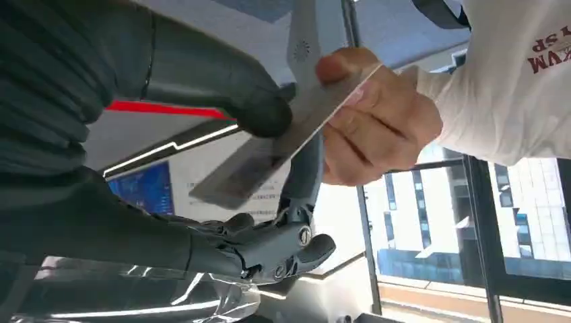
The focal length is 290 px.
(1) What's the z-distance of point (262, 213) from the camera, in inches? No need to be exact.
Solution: Point (262, 213) sits about 125 inches away.
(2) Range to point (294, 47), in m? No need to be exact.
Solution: It's 1.26 metres away.
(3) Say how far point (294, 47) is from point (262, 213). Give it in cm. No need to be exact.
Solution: It's about 219 centimetres.
